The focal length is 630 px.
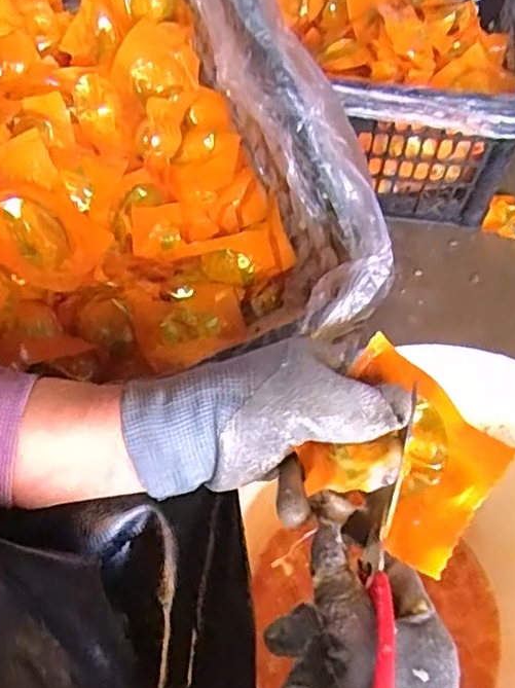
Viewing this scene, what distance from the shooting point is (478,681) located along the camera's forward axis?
2.179ft

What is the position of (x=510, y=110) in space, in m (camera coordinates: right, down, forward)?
(0.309, -0.285, 0.747)

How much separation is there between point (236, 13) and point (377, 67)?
35.8 centimetres

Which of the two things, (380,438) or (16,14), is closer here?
(380,438)

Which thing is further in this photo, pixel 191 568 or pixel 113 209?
pixel 113 209

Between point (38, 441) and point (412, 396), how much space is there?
0.607ft

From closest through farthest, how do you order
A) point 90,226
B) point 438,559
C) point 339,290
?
1. point 438,559
2. point 339,290
3. point 90,226

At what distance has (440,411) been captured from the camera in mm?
325

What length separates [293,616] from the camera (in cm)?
32.8

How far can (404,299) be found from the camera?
901mm

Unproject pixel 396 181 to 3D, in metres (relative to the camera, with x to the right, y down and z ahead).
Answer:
(0.203, -0.237, 0.902)

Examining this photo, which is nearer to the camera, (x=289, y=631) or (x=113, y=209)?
(x=289, y=631)

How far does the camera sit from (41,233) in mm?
460

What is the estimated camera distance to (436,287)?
0.91 meters

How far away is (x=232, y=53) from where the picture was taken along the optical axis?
481 millimetres

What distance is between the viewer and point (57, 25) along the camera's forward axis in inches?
23.52

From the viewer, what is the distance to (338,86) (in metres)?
0.75

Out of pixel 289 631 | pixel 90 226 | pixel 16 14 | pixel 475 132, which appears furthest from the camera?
pixel 475 132

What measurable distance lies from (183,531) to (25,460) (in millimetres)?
103

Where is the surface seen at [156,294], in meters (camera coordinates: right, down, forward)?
(-0.083, -0.041, 0.519)

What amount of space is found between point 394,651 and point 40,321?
0.33m

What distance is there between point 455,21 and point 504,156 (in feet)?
0.64

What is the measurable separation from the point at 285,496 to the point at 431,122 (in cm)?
62.2
